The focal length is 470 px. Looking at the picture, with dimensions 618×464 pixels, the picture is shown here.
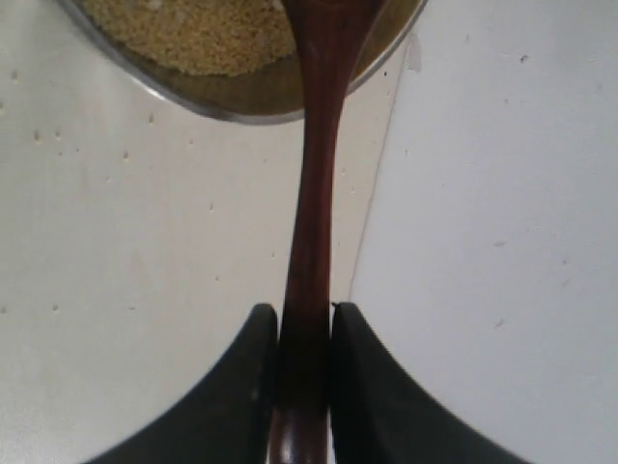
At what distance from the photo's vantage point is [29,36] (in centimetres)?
14.3

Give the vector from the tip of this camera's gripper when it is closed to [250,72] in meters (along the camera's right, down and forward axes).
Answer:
(-0.017, -0.077, 0.032)

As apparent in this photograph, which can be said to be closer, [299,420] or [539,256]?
[299,420]

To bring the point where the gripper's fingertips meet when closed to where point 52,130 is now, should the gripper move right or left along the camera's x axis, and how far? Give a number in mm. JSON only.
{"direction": "left", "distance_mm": 84}

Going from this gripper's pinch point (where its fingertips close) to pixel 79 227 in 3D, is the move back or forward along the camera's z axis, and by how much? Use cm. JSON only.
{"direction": "forward", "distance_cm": 6.2}

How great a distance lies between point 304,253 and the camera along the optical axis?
0.342 ft

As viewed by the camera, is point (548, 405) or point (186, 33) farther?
point (548, 405)

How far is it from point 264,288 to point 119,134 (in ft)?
0.45

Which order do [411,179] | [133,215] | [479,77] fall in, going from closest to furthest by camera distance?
[133,215] → [479,77] → [411,179]

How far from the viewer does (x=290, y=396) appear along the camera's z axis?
100 mm

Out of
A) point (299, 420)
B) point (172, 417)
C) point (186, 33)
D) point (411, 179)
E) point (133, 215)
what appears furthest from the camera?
point (411, 179)

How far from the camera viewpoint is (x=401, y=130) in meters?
0.30

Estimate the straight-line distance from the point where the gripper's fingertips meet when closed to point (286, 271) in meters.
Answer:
0.17

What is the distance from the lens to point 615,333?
23.4 cm

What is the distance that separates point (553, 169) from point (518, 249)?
0.158 ft

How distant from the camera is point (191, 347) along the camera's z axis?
0.26 m

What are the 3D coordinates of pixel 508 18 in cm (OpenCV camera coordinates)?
(9.8, -9.3, 23.3)

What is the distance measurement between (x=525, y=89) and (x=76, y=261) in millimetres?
218

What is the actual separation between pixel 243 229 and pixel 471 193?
130 millimetres

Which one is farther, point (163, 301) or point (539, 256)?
point (539, 256)

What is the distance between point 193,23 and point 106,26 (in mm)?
27

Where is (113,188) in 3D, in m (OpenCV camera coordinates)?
(-0.074, -0.009, 0.184)

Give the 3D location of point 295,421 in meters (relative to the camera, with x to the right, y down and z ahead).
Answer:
(-0.002, 0.043, 0.099)

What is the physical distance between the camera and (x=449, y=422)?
70 millimetres

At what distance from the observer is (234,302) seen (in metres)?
0.27

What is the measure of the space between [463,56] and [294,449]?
0.22m

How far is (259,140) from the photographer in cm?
22.8
